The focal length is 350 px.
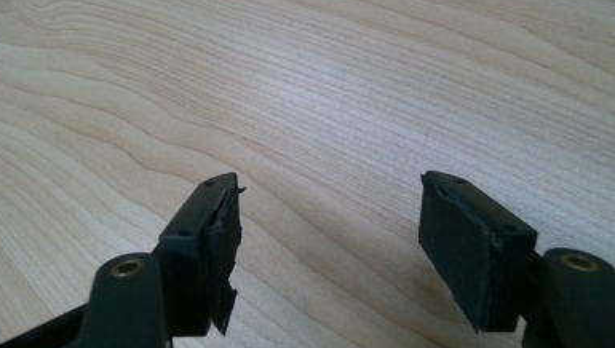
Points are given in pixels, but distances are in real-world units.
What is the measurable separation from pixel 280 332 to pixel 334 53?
11.8 cm

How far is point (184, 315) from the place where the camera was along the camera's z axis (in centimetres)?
7.0

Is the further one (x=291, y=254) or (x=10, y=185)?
(x=10, y=185)

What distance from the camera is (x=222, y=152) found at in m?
0.151

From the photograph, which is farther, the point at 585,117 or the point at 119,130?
the point at 119,130

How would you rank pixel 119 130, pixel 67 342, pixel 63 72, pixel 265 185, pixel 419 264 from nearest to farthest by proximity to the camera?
pixel 67 342 < pixel 419 264 < pixel 265 185 < pixel 119 130 < pixel 63 72

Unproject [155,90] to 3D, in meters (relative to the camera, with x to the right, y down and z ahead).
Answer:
(-0.077, -0.043, 0.174)

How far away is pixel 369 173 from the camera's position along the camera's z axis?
0.439 ft

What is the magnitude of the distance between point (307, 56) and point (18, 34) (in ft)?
0.661

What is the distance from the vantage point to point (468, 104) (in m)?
0.135

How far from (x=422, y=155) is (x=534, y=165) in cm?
3.7

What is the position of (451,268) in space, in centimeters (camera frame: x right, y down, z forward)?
(3.4, 2.3, 8.3)

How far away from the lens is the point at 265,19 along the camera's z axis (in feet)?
0.575

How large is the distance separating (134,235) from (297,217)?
71 mm

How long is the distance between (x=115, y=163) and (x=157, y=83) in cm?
4.5

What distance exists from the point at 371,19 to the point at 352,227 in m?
0.098

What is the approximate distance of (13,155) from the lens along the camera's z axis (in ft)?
0.590

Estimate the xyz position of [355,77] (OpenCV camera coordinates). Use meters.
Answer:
(0.021, -0.042, 0.151)

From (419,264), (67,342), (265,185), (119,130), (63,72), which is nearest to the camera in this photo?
(67,342)

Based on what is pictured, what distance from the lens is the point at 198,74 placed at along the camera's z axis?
0.562ft

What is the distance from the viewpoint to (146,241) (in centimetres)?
14.3

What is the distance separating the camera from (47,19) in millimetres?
219
